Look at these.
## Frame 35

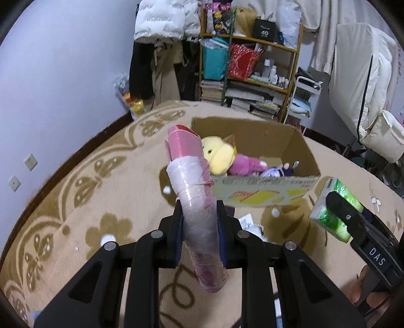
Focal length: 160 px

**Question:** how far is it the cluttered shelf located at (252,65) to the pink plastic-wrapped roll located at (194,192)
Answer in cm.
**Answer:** 112.9 centimetres

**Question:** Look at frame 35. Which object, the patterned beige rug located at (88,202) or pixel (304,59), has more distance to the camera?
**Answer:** Pixel (304,59)

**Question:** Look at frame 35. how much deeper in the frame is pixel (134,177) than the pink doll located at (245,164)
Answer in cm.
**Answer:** 5.9 centimetres

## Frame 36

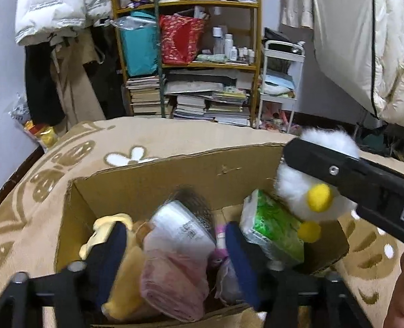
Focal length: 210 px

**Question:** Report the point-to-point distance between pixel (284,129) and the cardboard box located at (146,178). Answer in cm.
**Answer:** 107.7 centimetres

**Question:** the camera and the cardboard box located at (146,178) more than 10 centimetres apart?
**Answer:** Yes

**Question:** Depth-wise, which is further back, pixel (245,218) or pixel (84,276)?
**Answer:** Pixel (245,218)

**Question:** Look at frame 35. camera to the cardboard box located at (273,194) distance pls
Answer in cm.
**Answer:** 25.6 centimetres

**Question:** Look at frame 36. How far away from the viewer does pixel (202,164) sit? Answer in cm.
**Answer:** 21.5 centimetres

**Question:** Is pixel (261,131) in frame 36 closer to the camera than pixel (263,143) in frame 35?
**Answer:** No

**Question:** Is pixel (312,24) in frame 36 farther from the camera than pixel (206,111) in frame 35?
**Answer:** Yes

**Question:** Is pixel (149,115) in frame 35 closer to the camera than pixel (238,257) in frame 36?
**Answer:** No

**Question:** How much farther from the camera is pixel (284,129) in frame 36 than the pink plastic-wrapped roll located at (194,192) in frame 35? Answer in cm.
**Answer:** 101.0 centimetres

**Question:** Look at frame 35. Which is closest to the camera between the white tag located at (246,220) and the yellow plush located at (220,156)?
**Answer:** The yellow plush

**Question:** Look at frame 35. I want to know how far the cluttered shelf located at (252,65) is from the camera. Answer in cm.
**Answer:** 89.1 centimetres

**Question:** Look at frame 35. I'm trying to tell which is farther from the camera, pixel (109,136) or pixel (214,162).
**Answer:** Pixel (109,136)

